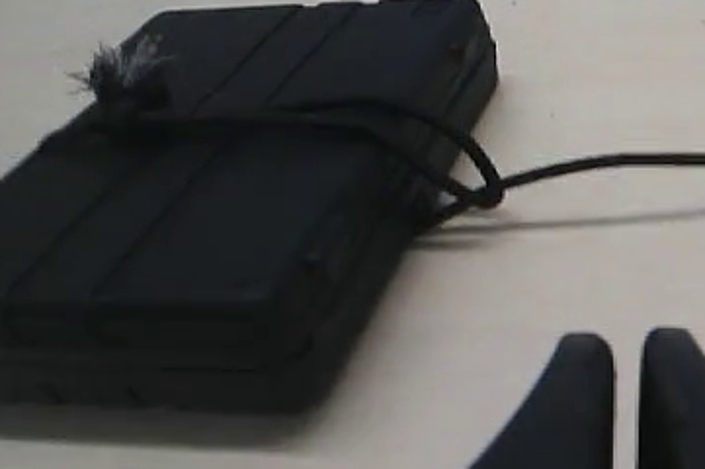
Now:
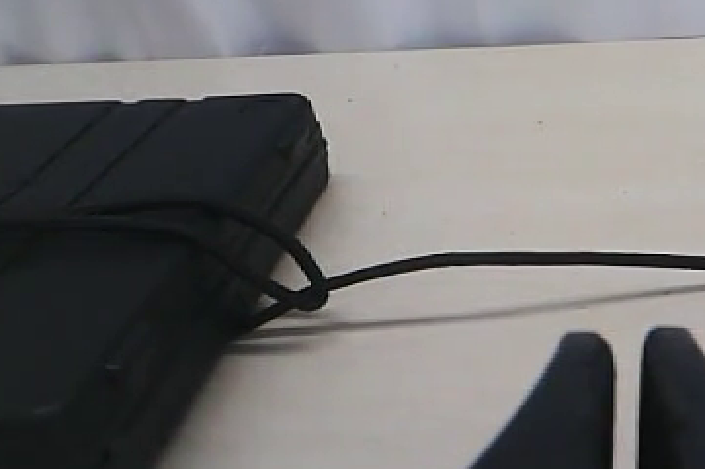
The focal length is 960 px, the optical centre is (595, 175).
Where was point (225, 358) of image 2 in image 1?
[411, 253]
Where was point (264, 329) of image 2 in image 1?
[446, 226]
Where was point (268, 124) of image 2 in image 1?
[440, 25]
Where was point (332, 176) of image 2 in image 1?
[502, 78]
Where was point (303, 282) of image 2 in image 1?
[479, 181]
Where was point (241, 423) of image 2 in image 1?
[427, 314]
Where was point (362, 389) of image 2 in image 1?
[539, 286]
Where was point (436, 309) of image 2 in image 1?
[608, 210]
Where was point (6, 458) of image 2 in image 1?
[223, 339]
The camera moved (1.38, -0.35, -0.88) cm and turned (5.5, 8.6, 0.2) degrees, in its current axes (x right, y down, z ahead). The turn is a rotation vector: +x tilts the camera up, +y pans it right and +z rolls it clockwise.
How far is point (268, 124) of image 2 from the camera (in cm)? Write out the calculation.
Match in image 1: (440, 25)
Lens distortion: small
With the camera's turn undone = (440, 25) rotated by (-5.5, -8.6, -0.2) degrees = (289, 116)
Parallax in x = 289 - 268 = 21 px
Pixels from centre = 289 - 595 = -306 px
Depth = (focal length · move right - pixels from centre · move ahead) / parallax = (960 · 1.38 - (-306) · (-0.88)) / 21 = (1324.8 - 269.28) / 21 = 1055.52 / 21 = 50.3 cm
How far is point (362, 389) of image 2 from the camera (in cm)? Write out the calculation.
Match in image 1: (539, 286)
Lens distortion: small
With the camera's turn undone = (539, 286) rotated by (-5.5, -8.6, -0.2) degrees = (390, 385)
Parallax in x = 390 - 362 = 28 px
Pixels from centre = 390 - 595 = -205 px
Depth = (focal length · move right - pixels from centre · move ahead) / parallax = (960 · 1.38 - (-205) · (-0.88)) / 28 = (1324.8 - 180.4) / 28 = 1144.4 / 28 = 40.9 cm
